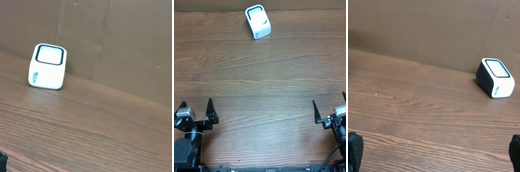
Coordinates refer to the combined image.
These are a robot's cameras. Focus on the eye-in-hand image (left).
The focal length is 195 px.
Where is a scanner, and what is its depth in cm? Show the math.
Position in the image: (47, 67)
Edge pixels: (30, 64), (65, 68)
Apparent size = sqrt((65 - 30)^2 + (68 - 64)^2) = 35 px
Actual size: about 8.9 cm
Depth = focal length * actual size / apparent size = 195 * 8.9 / 35 = 49.6 cm
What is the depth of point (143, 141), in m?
0.426
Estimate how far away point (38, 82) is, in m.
0.511
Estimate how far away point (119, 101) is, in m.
0.571
